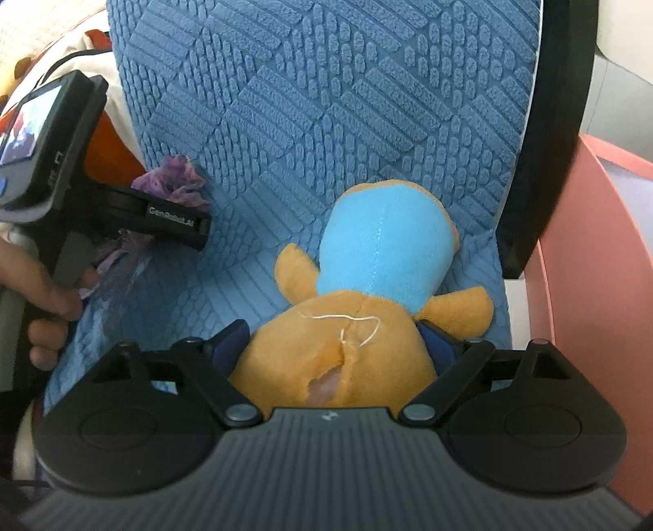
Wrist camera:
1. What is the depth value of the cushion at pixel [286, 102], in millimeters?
approximately 189 mm
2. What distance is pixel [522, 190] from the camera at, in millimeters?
approximately 168 mm
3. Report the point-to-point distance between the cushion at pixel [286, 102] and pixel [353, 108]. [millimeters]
approximately 48 mm
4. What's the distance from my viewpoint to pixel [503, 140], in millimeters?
approximately 162 mm
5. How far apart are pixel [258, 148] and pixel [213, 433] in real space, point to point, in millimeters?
approximately 212 mm
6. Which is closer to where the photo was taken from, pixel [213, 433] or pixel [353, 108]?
pixel [213, 433]
